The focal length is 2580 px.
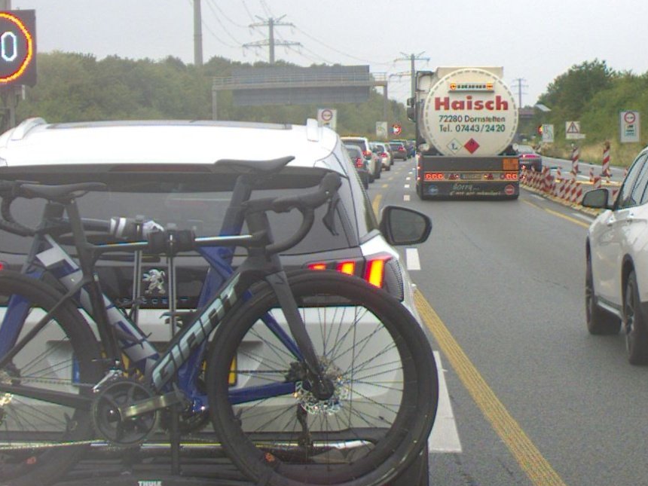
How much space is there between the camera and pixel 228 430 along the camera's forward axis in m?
7.58

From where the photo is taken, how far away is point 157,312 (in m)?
7.82

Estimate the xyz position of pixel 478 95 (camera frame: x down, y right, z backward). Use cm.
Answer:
(-367, 385, -6448)

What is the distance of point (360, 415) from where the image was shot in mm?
7675

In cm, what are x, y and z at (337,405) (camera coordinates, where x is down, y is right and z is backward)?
(47, 4, -751)

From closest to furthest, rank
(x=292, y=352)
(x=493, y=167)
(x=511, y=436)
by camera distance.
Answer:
1. (x=292, y=352)
2. (x=511, y=436)
3. (x=493, y=167)

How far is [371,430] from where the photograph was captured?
26.7ft

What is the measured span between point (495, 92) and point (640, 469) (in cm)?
5269

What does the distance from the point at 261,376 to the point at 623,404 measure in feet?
23.6

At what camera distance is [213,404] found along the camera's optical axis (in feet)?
25.1

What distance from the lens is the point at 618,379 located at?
16.5 meters

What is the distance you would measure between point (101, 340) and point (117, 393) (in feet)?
1.45

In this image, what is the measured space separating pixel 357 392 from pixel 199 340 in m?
0.50

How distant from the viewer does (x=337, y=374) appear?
772 centimetres

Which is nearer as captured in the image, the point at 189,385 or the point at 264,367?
the point at 189,385

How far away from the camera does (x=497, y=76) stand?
212 ft

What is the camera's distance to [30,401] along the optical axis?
24.8 feet

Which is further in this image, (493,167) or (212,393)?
(493,167)

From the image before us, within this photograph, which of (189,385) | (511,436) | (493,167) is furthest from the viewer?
(493,167)

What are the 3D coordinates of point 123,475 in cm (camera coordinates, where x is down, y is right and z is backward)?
(68, -59, -766)

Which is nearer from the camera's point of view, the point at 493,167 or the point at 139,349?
the point at 139,349

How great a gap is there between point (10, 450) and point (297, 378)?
937 millimetres

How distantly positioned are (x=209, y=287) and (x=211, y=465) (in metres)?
0.56
